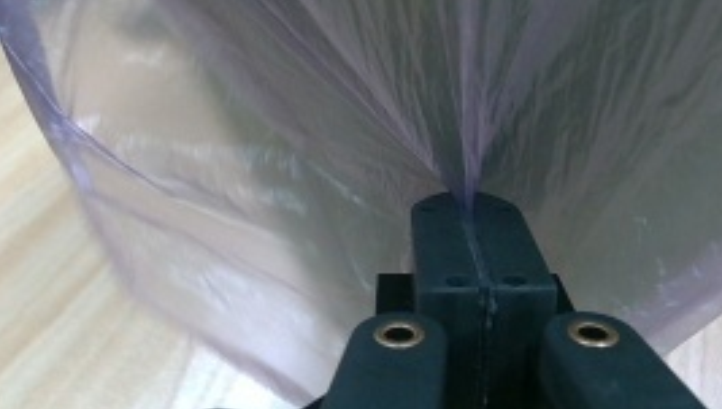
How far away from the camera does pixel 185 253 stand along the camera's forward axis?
0.220 meters

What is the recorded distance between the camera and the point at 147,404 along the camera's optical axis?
0.198m

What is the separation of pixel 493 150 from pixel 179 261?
13.9cm

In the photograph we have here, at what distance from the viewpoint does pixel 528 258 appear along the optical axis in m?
0.090

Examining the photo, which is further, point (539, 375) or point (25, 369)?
point (25, 369)

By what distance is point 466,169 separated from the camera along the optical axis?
12.5 cm

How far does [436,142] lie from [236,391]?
119 millimetres

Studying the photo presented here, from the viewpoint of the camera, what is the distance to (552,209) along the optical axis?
0.140 meters

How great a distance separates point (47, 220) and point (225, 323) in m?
0.109

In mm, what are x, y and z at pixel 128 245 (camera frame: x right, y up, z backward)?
(-91, -16, -239)

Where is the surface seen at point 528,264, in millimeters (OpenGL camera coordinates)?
(26, -9, -88)

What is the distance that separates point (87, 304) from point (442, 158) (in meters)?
0.166

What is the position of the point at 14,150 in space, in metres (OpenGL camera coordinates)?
(-0.167, 0.026, -0.302)

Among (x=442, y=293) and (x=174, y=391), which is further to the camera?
(x=174, y=391)

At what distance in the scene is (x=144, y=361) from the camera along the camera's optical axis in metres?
0.210

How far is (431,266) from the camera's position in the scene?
9.0 cm

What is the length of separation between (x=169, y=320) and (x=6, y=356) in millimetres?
59

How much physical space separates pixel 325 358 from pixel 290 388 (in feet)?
0.050

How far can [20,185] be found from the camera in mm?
284

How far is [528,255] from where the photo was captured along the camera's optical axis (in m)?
0.091
